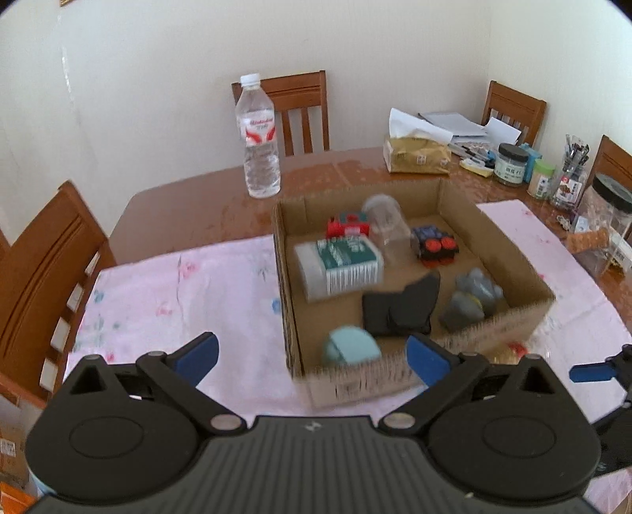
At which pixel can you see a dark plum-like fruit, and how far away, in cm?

I can't spot any dark plum-like fruit.

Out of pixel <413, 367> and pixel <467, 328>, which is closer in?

pixel <413, 367>

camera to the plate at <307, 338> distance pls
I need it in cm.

No plate in view, so I can't say.

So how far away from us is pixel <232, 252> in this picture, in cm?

40.1 cm

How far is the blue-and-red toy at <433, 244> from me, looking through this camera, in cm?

32.4 cm

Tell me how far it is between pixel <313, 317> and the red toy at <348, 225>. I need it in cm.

11.3 cm

